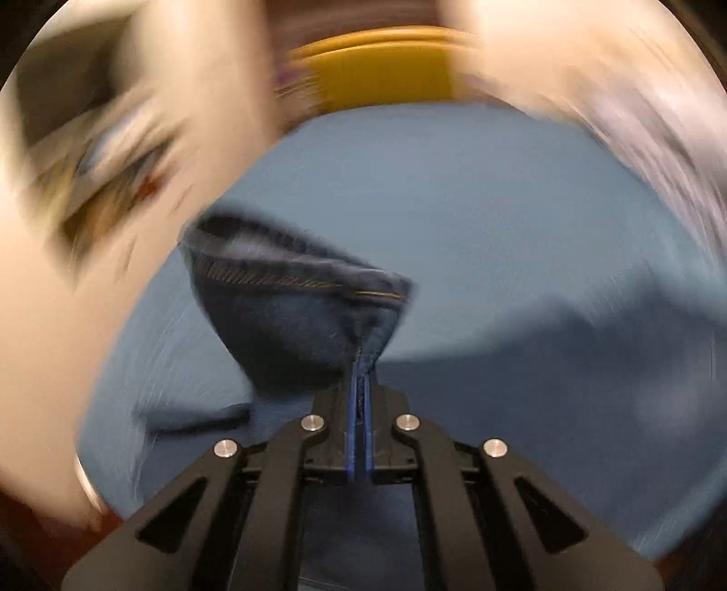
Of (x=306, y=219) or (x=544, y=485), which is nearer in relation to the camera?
(x=544, y=485)

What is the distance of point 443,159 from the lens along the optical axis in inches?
24.18

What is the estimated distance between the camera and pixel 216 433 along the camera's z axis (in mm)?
221

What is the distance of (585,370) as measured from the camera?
0.686 ft

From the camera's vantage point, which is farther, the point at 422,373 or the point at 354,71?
the point at 354,71

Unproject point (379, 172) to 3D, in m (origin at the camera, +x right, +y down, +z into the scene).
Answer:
(0.042, -0.286, 0.583)

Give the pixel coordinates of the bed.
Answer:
(454,204)

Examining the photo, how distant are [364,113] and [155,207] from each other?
116.9 cm

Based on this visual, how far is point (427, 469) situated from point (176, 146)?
1808 millimetres

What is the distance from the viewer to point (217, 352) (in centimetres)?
28.7

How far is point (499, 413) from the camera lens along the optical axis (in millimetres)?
203

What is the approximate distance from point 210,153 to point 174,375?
1769 millimetres

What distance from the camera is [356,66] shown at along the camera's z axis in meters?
1.063

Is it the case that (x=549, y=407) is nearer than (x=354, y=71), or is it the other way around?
(x=549, y=407)

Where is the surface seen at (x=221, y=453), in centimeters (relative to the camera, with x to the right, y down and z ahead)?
(-4.0, 4.5, 6.5)

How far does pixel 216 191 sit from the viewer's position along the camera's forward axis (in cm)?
159.0

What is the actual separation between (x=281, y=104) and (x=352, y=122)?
167.6cm

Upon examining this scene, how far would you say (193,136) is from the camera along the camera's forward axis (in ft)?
4.196
